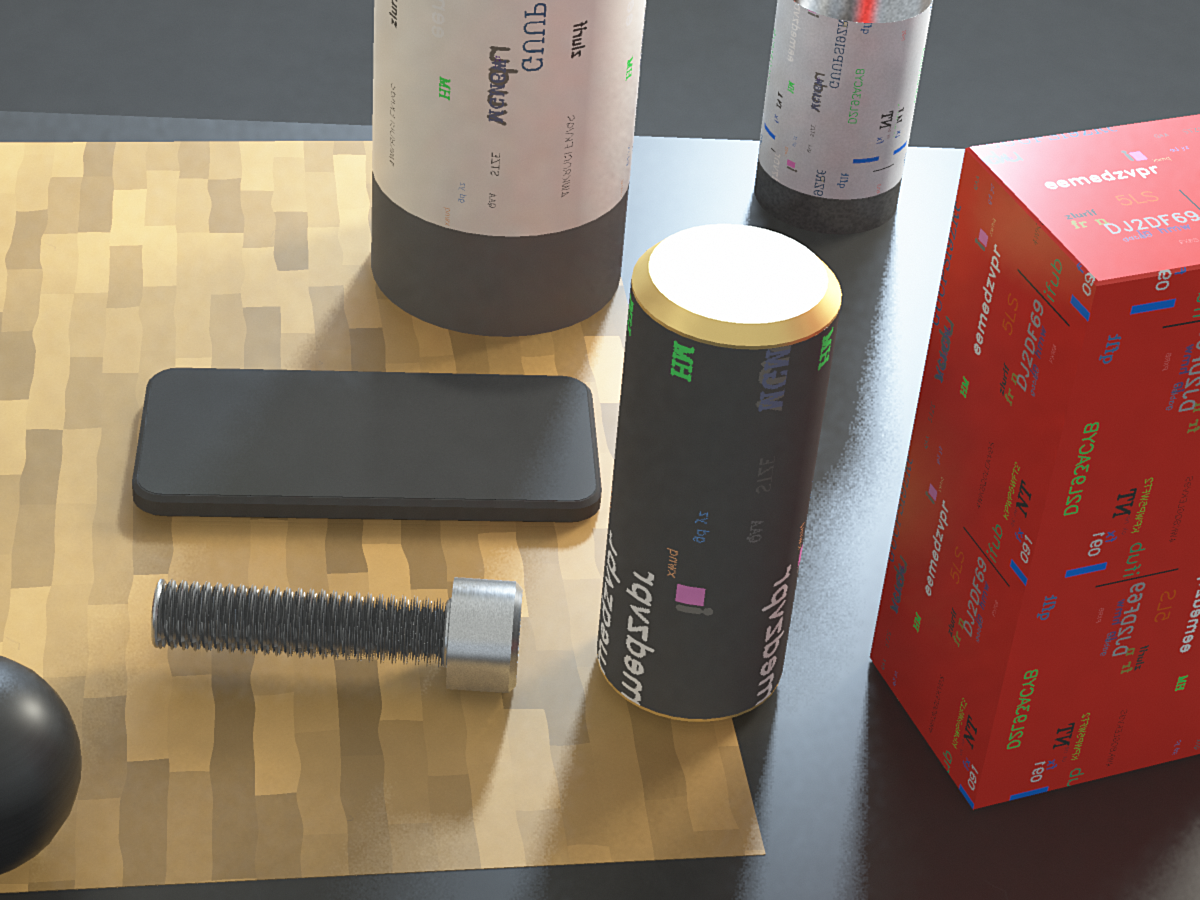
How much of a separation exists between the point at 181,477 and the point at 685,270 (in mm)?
198

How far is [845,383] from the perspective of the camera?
792 mm

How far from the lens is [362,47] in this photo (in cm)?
272.6

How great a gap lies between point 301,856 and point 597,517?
16.4cm

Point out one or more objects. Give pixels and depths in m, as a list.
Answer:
- bolt (352, 626): 0.648 m

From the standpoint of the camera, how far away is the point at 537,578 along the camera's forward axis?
0.701 meters

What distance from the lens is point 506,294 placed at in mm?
789

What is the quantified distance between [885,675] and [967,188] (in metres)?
0.158

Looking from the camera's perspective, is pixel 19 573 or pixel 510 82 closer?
pixel 19 573

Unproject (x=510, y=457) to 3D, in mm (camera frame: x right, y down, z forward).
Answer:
(-28, 2, 733)

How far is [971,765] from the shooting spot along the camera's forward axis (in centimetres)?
63.4

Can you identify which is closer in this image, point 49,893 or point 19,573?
point 49,893

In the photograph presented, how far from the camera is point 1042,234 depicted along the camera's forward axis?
0.554 meters

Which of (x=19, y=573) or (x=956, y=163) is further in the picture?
(x=956, y=163)

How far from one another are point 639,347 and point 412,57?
196mm

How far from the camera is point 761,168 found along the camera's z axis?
87.4cm

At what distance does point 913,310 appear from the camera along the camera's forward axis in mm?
831

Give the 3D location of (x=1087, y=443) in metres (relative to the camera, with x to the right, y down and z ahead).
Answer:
(0.116, -0.002, 0.566)
